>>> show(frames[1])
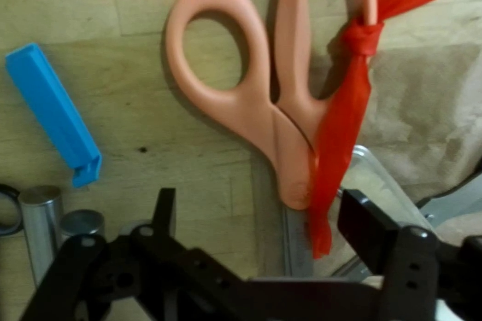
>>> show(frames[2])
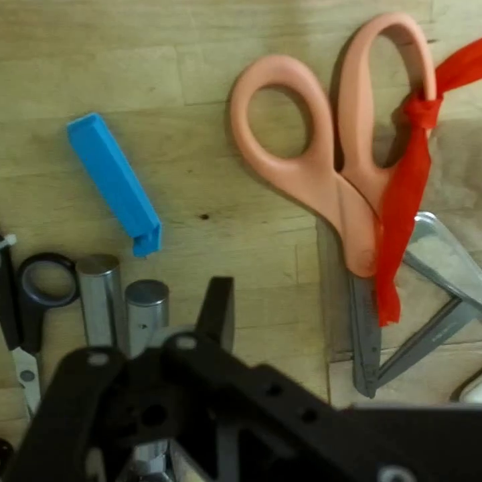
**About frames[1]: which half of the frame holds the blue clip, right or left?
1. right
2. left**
2.

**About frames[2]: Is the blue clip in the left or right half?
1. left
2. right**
1.

